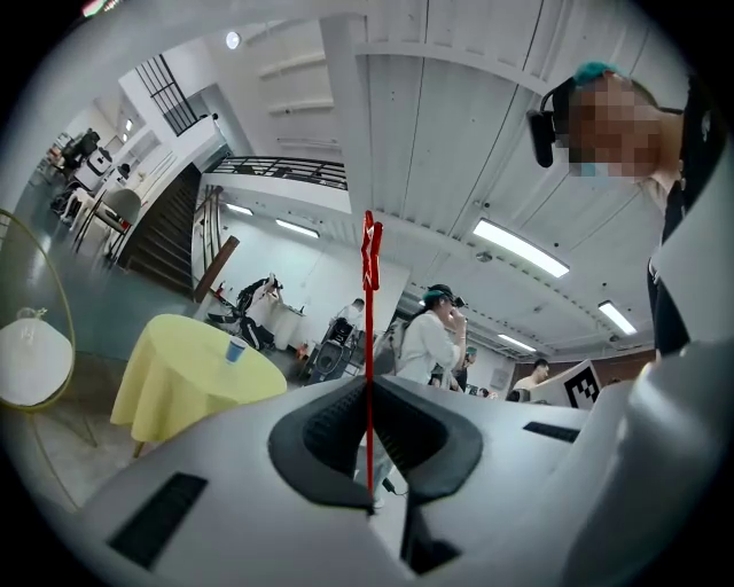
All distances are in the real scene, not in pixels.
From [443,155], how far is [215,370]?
2.14 m

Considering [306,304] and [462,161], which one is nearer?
[462,161]

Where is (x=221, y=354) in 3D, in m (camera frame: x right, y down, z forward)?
(-0.566, 0.249, 0.538)

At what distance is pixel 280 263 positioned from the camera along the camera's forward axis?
3.63 m

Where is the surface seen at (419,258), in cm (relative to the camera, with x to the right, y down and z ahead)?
(95.3, -59.9, 298.6)

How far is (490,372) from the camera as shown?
4.21 m

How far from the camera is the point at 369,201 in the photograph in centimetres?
215.9

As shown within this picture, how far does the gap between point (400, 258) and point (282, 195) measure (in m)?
2.47

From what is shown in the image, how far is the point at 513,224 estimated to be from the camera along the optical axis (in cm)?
149.3

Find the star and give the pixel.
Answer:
(371,252)

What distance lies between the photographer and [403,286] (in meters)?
3.33

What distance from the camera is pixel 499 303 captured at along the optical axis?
114.88 inches

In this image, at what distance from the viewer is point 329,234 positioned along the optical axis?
12.001 ft

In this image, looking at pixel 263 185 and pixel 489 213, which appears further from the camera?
pixel 263 185

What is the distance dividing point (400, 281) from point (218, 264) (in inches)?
128.73

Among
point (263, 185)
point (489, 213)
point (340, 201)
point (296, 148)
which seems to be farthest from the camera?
point (296, 148)

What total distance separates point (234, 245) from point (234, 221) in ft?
8.93

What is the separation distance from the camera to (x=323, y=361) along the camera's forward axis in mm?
2324

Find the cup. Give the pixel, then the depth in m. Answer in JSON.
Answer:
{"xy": [235, 351], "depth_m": 0.520}
